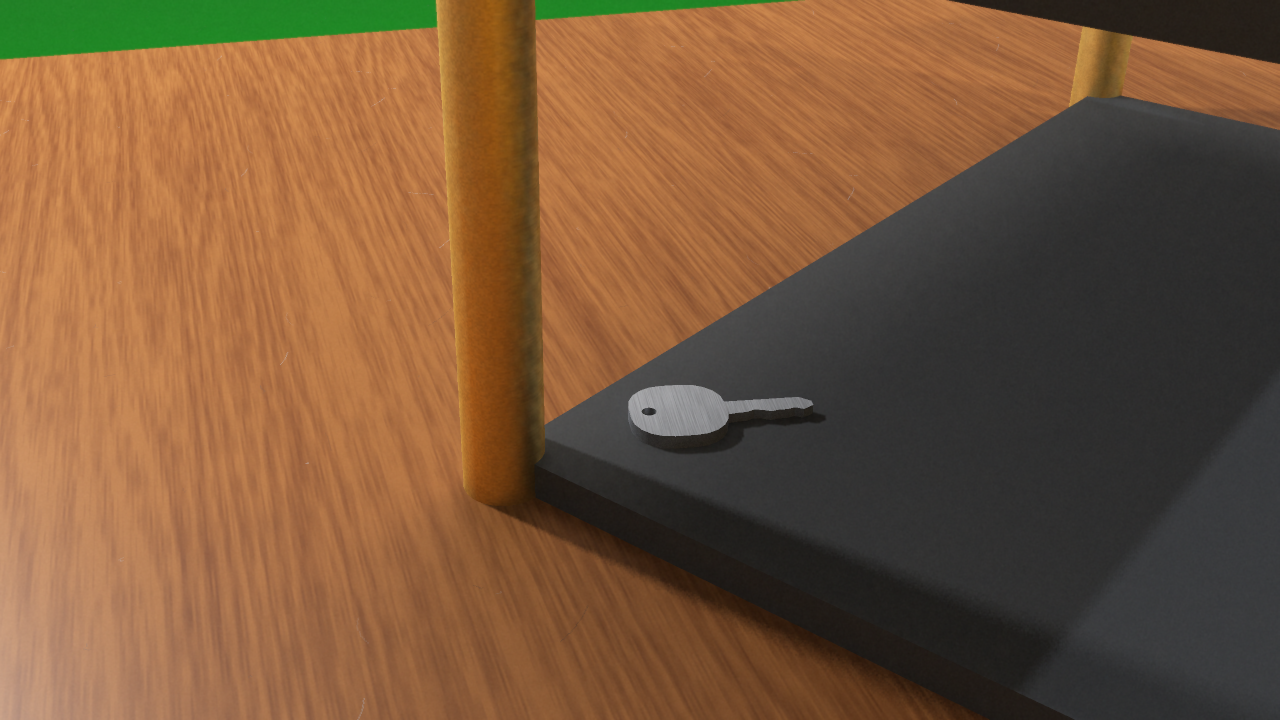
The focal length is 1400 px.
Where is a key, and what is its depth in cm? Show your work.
Location: (699, 414)
Opposite edges: (628, 417), (805, 417)
Apparent size = 805 - 628 = 177 px
True size ~ 4.9 cm
Depth = focal length * true size / apparent size = 1400 * 4.9 / 177 = 38.8 cm
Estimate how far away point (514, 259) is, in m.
0.328
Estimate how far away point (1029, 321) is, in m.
0.433
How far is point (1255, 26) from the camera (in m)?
0.210
